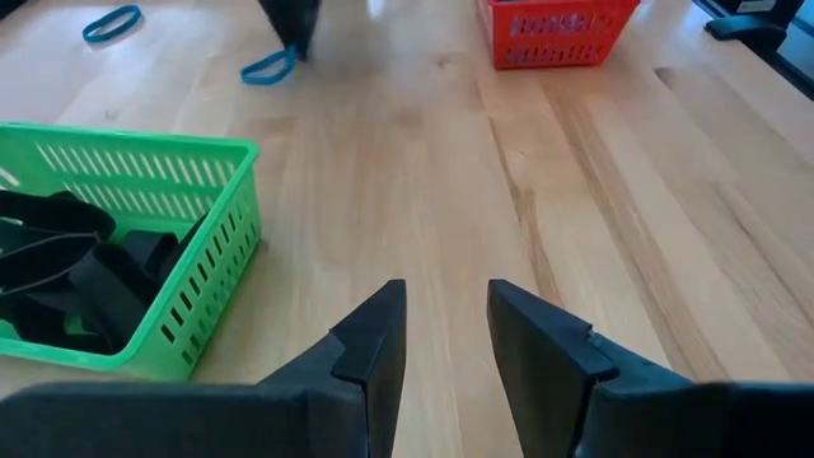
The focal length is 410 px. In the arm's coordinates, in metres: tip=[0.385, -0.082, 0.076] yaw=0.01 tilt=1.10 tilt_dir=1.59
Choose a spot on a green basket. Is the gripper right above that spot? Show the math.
Green basket: pixel (159, 178)
Spot straight below the gripper: (440, 413)
Gap right in the picture ≈ -0.144 m
Gap up in the picture ≈ 0.106 m
Picture right, in the arm's axes = (cos(yaw), sin(yaw)) = (cos(0.01), sin(0.01)) = (1.000, 0.010)
Picture up, in the arm's axes = (-sin(yaw), cos(yaw)) = (-0.010, 1.000)
Move = gap right * picture right + gap up * picture up = -0.144 * (1.000, 0.010) + 0.106 * (-0.010, 1.000) = (-0.145, 0.105) m
Target = tip + move = (0.385, -0.082) + (-0.145, 0.105) = (0.240, 0.023) m
Length of the move = sqrt((-0.145)^2 + 0.105^2) = 0.179 m
Lined up (within 0.02 m)? 0.179 >= 0.02, so no
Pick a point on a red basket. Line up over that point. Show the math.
Red basket: pixel (543, 32)
Spot straight below the gripper: (440, 413)
Gap right in the picture ≈ 0.087 m
Gap up in the picture ≈ 0.257 m
Picture right, in the arm's axes = (cos(yaw), sin(yaw)) = (cos(0.01), sin(0.01)) = (1.000, 0.010)
Picture up, in the arm's axes = (-sin(yaw), cos(yaw)) = (-0.010, 1.000)
Move = gap right * picture right + gap up * picture up = 0.087 * (1.000, 0.010) + 0.257 * (-0.010, 1.000) = (0.084, 0.258) m
Target = tip + move = (0.385, -0.082) + (0.084, 0.258) = (0.469, 0.176) m
Length of the move = sqrt(0.084^2 + 0.258^2) = 0.271 m
Already lined up (within 0.02 m)? 0.271 >= 0.02, so no
